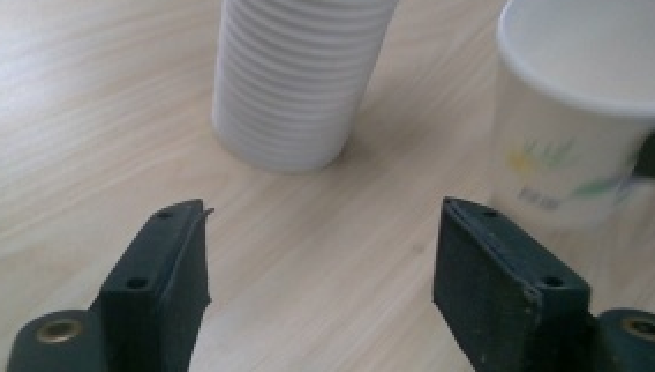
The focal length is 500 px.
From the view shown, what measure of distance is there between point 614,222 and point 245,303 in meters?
0.210

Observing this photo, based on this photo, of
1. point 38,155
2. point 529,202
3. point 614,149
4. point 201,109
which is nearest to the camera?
point 614,149

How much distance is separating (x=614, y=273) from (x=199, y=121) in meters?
0.220

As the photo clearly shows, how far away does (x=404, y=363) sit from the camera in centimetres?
19.2

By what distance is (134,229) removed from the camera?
20.0 cm

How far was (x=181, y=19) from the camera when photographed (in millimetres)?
319

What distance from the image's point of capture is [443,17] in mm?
414

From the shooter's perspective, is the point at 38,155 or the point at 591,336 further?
the point at 38,155

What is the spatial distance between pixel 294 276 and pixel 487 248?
13.2 centimetres

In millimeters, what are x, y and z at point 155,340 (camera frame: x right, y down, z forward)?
(-26, 23, 72)

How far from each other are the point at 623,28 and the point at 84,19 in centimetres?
27.5

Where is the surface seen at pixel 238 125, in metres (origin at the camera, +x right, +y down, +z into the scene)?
(-0.042, -0.028, 0.235)

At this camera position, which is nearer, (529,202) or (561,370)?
(561,370)

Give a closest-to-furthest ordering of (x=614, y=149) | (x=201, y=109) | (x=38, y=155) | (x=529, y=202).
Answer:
(x=614, y=149), (x=529, y=202), (x=38, y=155), (x=201, y=109)

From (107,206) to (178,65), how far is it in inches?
4.40

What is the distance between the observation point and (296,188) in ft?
0.792

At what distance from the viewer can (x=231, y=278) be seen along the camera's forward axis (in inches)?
7.78

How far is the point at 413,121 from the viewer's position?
0.305 metres

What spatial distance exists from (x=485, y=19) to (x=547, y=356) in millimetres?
404

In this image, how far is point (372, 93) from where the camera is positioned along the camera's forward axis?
31.4cm

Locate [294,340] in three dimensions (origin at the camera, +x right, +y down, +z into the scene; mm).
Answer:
(-13, 58, 186)

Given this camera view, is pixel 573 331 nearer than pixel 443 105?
Yes

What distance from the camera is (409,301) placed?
213mm
